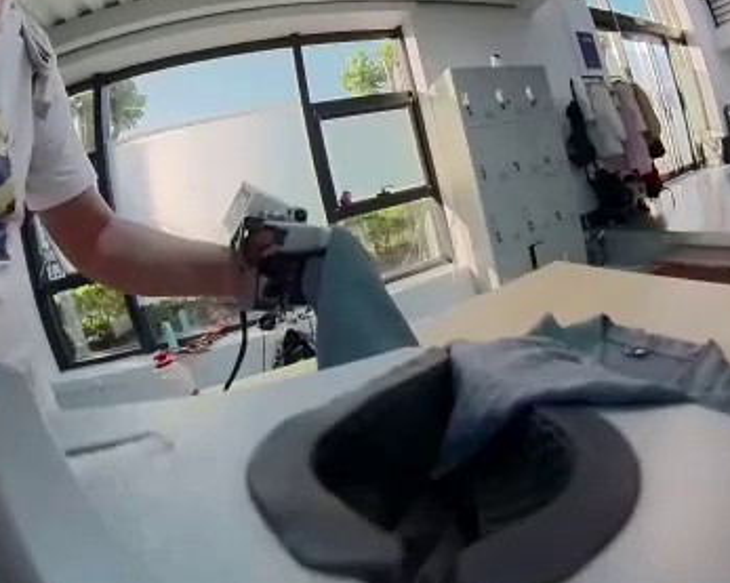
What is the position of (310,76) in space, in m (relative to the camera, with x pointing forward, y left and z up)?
(2.248, 0.541, 1.686)

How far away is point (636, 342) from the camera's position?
38.2 centimetres

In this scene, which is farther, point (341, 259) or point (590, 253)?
point (590, 253)

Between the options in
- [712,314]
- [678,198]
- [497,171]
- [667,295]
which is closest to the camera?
[712,314]

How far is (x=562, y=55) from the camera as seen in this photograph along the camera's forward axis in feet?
7.05

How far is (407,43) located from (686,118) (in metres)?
4.69

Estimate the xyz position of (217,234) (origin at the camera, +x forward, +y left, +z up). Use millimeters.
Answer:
(2476, 1155, 389)

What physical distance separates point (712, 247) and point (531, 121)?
1661mm

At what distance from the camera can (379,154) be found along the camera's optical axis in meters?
2.47

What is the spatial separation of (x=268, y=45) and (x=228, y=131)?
2.584ft

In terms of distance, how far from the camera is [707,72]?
235.7 cm

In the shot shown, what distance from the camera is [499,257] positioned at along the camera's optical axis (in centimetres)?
203.0

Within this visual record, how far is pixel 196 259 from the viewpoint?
43.0cm

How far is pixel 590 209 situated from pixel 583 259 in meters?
0.76

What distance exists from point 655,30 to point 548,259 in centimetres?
476.4

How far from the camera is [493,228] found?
1975mm

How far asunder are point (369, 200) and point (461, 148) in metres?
0.89

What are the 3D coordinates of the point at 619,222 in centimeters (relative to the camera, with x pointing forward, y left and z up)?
(235.2, -240.2, 53.7)

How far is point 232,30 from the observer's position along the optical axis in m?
1.89

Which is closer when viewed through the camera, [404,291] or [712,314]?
[712,314]

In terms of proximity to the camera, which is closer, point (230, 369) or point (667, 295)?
point (667, 295)

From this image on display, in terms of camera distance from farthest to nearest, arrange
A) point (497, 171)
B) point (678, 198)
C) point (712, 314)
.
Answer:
point (678, 198) > point (497, 171) > point (712, 314)

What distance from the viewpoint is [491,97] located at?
1765mm
